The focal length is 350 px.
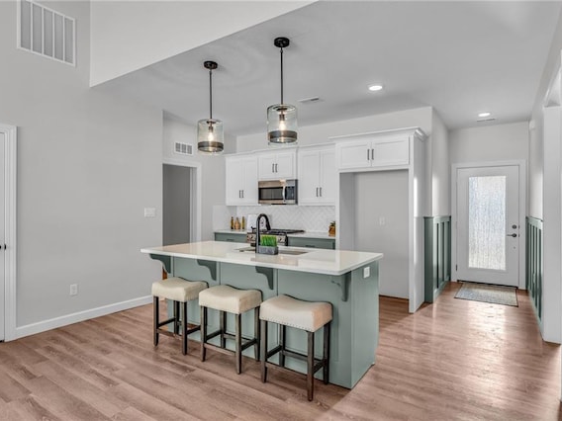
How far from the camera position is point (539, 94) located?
13.2 ft

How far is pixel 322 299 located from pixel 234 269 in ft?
2.98

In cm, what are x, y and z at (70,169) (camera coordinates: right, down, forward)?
(-240, -47, 404)

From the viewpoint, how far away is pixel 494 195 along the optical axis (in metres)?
6.00

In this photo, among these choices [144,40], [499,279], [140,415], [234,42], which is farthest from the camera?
[499,279]

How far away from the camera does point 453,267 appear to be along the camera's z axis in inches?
250

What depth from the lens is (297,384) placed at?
8.66 ft

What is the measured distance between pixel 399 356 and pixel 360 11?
2.82 m

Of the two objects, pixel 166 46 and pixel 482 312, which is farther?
pixel 482 312

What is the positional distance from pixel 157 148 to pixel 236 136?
2.19 metres

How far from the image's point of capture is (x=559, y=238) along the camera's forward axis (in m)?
3.35

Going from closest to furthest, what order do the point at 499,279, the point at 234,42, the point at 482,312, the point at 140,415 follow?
the point at 140,415 → the point at 234,42 → the point at 482,312 → the point at 499,279

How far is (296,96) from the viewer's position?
4.46 m

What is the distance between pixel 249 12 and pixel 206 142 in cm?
113

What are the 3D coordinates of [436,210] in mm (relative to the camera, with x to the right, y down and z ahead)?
(2333, 7, 5322)

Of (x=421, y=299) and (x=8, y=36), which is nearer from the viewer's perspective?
(x=8, y=36)

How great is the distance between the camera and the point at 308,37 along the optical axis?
291 centimetres

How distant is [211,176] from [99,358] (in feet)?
12.2

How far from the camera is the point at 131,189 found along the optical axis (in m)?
4.66

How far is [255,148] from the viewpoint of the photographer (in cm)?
670

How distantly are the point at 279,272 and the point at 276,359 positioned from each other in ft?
2.38

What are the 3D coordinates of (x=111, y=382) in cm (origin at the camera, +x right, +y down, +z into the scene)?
(-128, 130, 266)
